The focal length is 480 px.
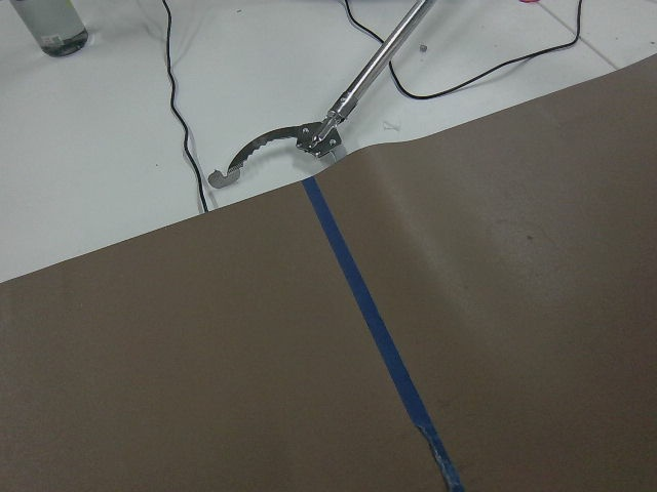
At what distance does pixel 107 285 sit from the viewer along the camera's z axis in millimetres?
340

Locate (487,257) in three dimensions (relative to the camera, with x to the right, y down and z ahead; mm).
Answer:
(106, 6, 319)

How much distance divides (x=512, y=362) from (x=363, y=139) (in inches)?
13.02

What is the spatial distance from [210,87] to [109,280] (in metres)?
0.362

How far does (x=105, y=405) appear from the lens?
0.292 metres

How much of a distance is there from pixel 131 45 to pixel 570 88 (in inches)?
23.20

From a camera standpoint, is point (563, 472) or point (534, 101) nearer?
point (563, 472)

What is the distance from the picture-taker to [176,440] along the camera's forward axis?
0.908ft

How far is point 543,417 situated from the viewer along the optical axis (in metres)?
0.261

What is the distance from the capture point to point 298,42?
654mm

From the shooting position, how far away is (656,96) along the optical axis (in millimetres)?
383

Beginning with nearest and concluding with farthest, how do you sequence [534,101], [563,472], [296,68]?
[563,472]
[534,101]
[296,68]

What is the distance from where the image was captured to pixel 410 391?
0.277 m

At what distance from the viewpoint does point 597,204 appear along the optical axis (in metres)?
0.333

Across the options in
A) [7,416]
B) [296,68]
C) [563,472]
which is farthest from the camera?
[296,68]

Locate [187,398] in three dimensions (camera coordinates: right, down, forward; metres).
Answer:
(-0.086, 0.091, 0.289)

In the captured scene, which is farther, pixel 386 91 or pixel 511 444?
pixel 386 91

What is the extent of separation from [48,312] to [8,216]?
264 millimetres

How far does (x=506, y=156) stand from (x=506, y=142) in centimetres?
1.5

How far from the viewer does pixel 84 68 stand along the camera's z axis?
0.670 m

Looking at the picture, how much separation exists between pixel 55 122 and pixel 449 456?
0.610 meters

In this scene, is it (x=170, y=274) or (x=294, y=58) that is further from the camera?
(x=294, y=58)

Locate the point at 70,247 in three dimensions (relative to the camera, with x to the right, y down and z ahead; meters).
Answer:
(-0.269, -0.001, 0.497)
